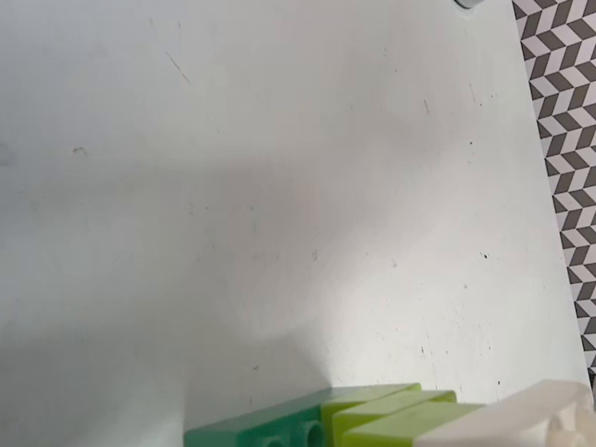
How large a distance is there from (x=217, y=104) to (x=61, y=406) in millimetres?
91

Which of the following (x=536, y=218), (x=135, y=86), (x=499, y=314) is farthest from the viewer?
(x=536, y=218)

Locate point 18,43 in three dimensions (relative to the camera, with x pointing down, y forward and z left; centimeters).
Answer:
(-3.7, 12.4, 5.9)

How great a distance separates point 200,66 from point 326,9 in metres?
0.090

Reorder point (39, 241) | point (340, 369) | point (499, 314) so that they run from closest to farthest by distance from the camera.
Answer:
point (39, 241), point (340, 369), point (499, 314)

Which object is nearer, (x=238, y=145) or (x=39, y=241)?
(x=39, y=241)

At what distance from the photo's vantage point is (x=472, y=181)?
0.341 meters

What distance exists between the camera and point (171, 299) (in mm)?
141

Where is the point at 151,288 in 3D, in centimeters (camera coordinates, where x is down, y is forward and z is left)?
(1.6, 13.7, 3.6)

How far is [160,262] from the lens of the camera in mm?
141

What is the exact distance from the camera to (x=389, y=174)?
0.249 m

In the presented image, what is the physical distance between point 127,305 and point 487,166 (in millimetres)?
320

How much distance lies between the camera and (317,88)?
0.690 ft

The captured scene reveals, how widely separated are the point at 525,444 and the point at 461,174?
262 mm

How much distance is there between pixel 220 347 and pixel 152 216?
4.0 centimetres

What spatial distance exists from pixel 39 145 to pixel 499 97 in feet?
1.307

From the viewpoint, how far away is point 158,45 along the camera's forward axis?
153mm

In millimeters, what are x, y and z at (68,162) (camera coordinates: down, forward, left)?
(-13, 128, 51)

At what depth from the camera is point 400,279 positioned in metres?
0.239

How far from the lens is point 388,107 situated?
0.851 feet

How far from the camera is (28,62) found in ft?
0.411

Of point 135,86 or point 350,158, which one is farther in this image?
point 350,158

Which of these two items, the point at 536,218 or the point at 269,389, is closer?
the point at 269,389
